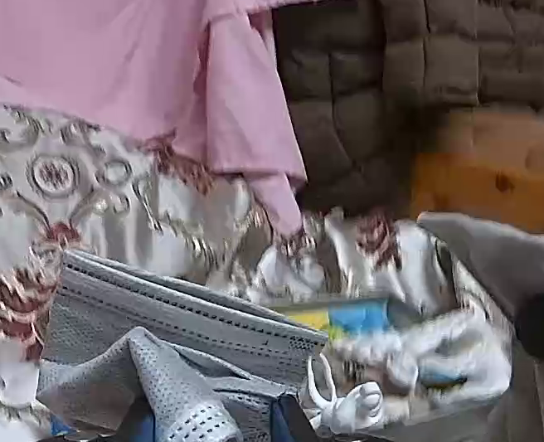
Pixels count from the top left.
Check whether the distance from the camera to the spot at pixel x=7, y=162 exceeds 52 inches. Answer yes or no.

no

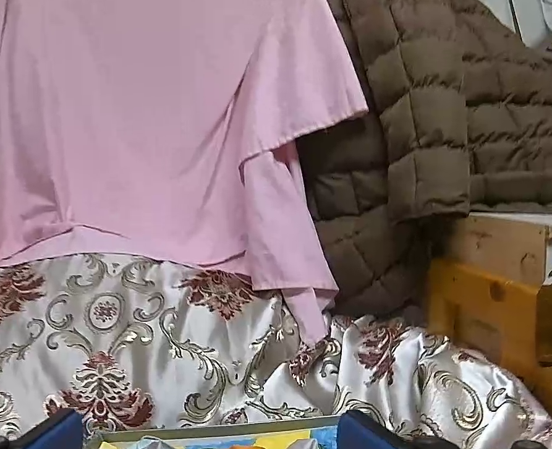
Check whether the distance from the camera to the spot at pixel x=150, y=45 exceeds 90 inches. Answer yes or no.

no

